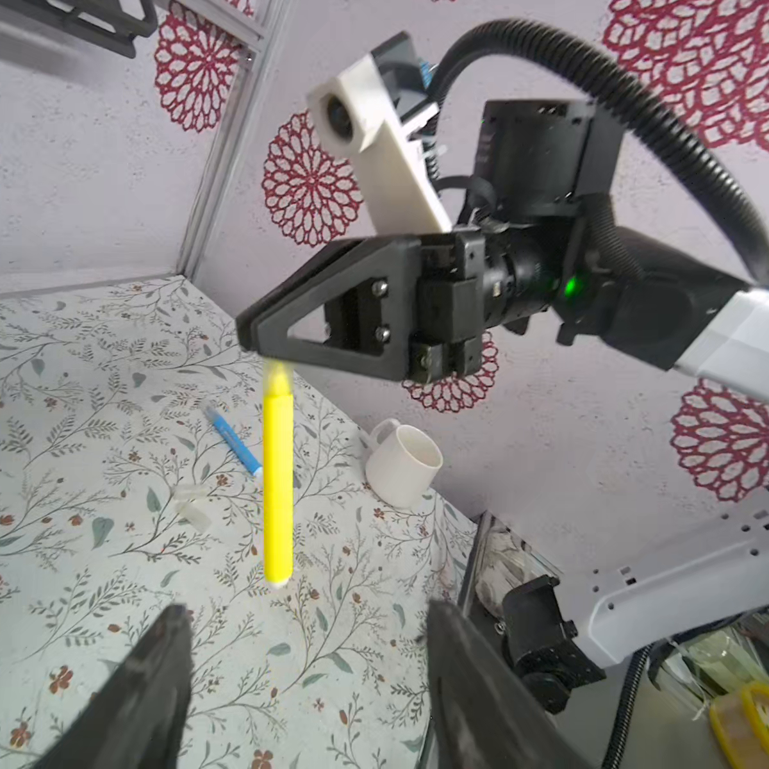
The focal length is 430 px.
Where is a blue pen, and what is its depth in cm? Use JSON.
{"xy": [223, 428], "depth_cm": 57.2}
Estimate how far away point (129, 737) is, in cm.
6.1
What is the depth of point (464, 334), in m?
0.206
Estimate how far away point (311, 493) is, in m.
0.580
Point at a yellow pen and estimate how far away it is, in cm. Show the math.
Position in the image: (279, 398)
Opposite edges: (278, 361), (278, 587)
Size in the image = 587 - 361 = 226 px
Physical size ≈ 10.0 cm
Distance = focal length * physical size / size in the image = 430 * 10.0 / 226 = 19.0 cm
